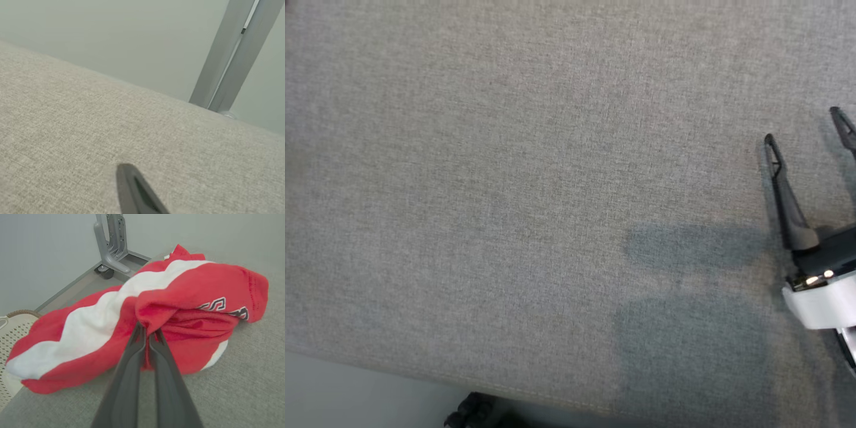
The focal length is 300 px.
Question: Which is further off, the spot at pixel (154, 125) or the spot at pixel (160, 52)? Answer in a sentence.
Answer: The spot at pixel (160, 52) is more distant.

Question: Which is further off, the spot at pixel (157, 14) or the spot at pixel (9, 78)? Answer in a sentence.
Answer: The spot at pixel (157, 14) is more distant.

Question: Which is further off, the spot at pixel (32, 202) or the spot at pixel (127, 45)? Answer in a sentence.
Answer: The spot at pixel (127, 45) is more distant.

